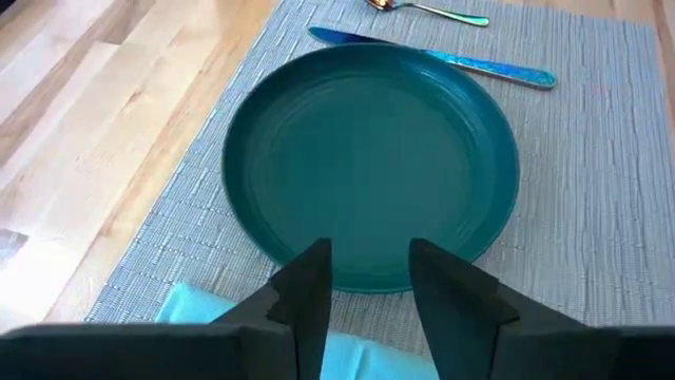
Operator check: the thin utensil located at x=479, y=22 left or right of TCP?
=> right
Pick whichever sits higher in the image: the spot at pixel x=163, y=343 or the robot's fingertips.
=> the robot's fingertips
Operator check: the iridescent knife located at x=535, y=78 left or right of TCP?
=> right
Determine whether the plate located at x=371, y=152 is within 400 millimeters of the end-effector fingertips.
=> yes
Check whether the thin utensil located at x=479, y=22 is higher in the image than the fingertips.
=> yes
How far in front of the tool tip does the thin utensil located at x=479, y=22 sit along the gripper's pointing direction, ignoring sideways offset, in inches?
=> 11.7 inches
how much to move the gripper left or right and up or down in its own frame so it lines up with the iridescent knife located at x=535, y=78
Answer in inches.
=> right 6.6 inches, up 1.9 inches
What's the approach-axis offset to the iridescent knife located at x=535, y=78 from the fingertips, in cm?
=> 23.3 centimeters
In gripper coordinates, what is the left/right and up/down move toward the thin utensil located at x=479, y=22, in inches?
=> right 5.3 inches, up 4.0 inches
